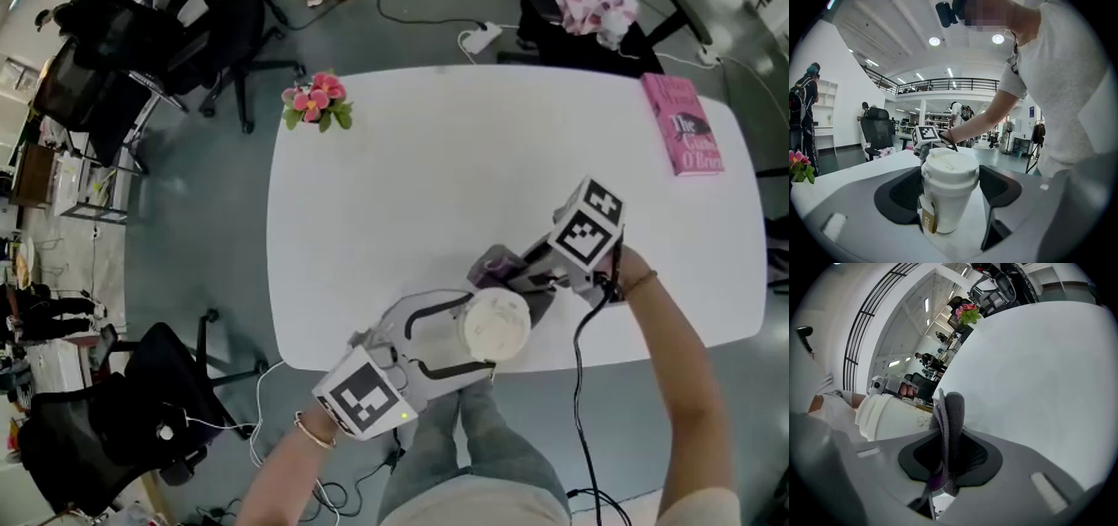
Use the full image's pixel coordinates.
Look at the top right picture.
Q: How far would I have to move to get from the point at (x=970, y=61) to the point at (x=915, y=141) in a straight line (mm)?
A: 5287 mm.
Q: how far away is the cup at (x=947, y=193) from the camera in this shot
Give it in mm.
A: 66 mm.
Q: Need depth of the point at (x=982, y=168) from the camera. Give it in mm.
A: 79 mm.
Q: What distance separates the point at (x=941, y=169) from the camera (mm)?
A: 72 mm.
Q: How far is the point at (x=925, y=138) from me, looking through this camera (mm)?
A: 207 mm.
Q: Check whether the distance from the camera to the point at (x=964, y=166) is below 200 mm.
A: Yes.
